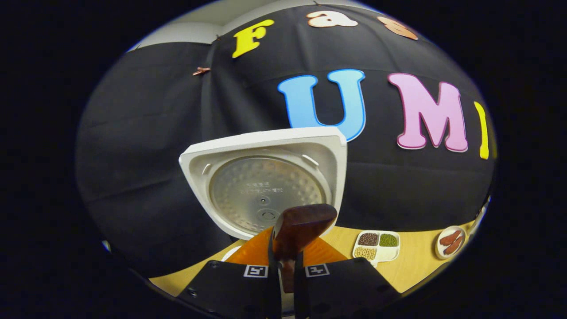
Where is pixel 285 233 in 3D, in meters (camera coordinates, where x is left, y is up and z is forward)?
(0.000, -0.042, 0.068)

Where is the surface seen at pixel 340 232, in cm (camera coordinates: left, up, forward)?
(-20.0, -27.7, 42.2)

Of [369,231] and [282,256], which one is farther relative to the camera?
[369,231]

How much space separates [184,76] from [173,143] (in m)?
0.48

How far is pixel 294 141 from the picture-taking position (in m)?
0.14

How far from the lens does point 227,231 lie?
0.23 metres

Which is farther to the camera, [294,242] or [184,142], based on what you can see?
[184,142]

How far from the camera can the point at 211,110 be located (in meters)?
0.62

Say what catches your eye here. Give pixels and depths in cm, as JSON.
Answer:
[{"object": "wooden spoon", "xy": [300, 228], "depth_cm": 6.4}]

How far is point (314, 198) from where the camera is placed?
7.40 inches

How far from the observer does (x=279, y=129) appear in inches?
22.50

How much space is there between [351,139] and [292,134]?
350 millimetres

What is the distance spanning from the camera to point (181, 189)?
0.65 meters

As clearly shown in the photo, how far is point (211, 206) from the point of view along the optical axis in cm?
20.1

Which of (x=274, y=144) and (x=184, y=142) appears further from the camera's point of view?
(x=184, y=142)

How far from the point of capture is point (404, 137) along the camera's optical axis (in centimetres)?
33.1

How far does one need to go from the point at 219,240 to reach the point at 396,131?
1.10 m

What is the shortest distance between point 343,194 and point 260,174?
43.6 cm
